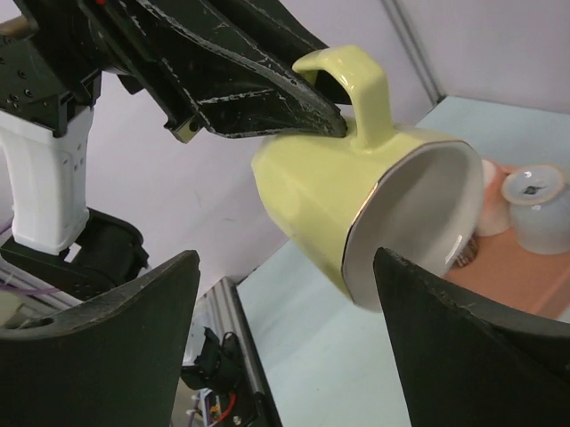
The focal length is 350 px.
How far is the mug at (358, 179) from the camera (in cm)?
15.0
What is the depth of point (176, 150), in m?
0.75
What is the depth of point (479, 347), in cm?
6.7
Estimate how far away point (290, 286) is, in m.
0.75
